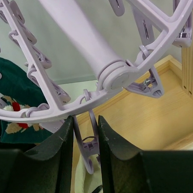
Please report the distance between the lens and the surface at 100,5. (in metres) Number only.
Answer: 0.432
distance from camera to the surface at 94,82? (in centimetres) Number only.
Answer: 65.0
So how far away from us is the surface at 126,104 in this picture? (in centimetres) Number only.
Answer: 54.2
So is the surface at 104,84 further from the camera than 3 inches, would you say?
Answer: yep
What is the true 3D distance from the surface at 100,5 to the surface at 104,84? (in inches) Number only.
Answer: 15.2
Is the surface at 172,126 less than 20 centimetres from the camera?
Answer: nope
